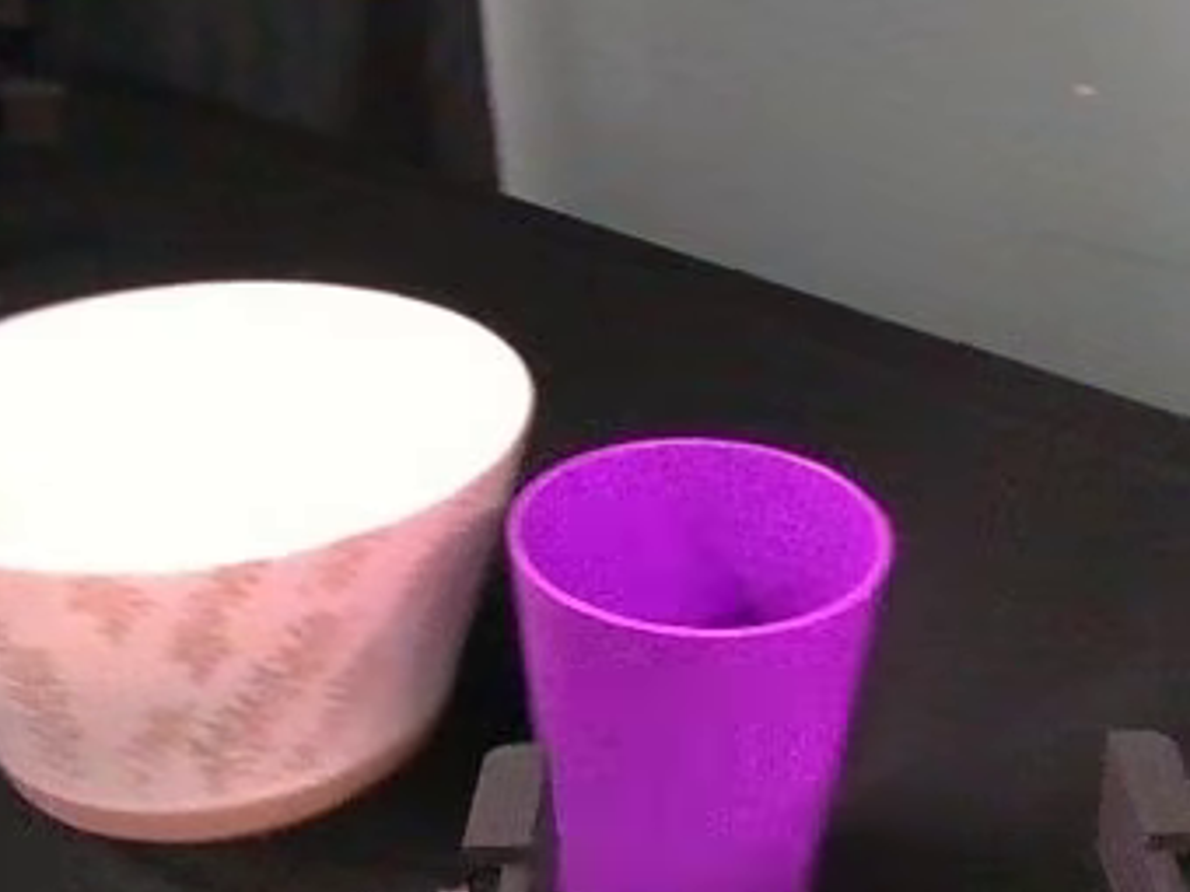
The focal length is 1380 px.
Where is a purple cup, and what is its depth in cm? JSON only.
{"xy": [701, 575], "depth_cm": 27.6}
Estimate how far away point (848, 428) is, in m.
0.455
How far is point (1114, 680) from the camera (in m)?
0.335
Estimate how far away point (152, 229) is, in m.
0.601
